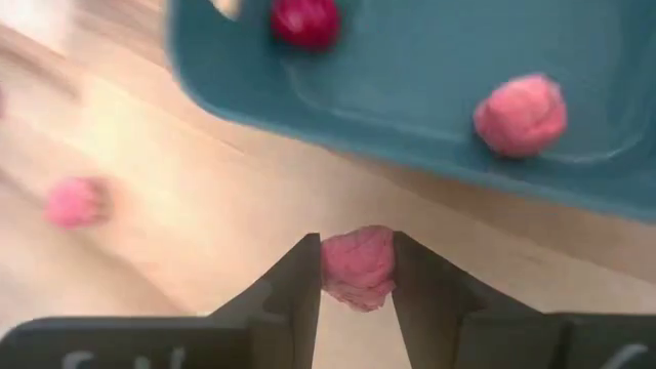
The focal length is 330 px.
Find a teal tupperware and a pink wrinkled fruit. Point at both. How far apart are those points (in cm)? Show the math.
Teal tupperware: at (379, 97), depth ≈ 13.9 cm
Pink wrinkled fruit: at (520, 116), depth ≈ 10.6 cm
Offset in the image plane ≈ 4.3 cm
Depth offset = 13.9 - 10.6 = 3.3 cm
Distance = sqrt(offset in the image plane^2 + depth offset^2) = sqrt(4.3^2 + 3.3^2) = 5.4 cm
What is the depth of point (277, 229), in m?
0.162
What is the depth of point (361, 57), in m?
0.141
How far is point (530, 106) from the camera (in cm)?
10.5
